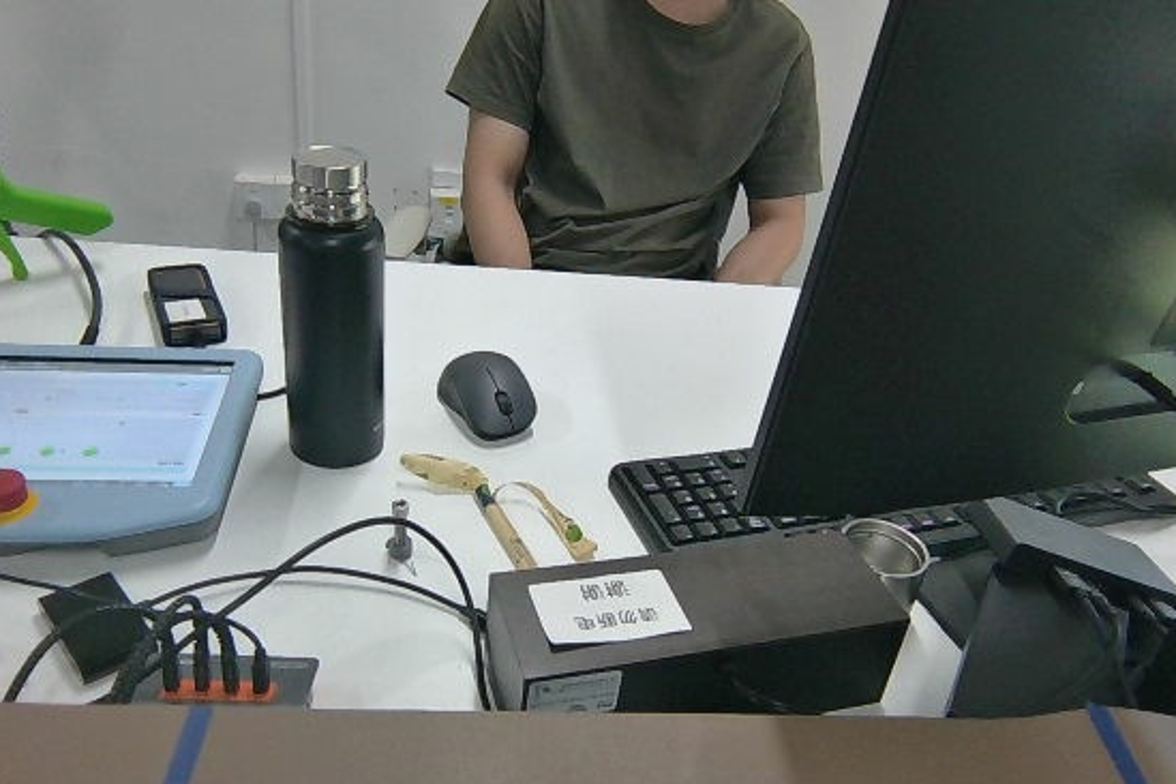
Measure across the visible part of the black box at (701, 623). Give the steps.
Actual size ≈ 23.4 cm
Edges: (489, 623), (907, 623)
Apparent size = 907 − 489 = 418 px
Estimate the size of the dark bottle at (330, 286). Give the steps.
Actual size ≈ 23.0 cm
Edges: (330, 146), (330, 465)
Apparent size = 465 − 146 = 319 px
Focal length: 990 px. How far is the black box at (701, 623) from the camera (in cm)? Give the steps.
Distance from the camera = focal length × actual size / apparent size = 990 × 23.4 / 418 = 55.4 cm
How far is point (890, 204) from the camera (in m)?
0.416
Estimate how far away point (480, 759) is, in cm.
40.6
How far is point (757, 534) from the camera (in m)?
0.686
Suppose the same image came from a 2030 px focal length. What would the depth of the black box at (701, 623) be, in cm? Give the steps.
Distance from the camera = focal length × actual size / apparent size = 2030 × 23.4 / 418 = 113.6 cm
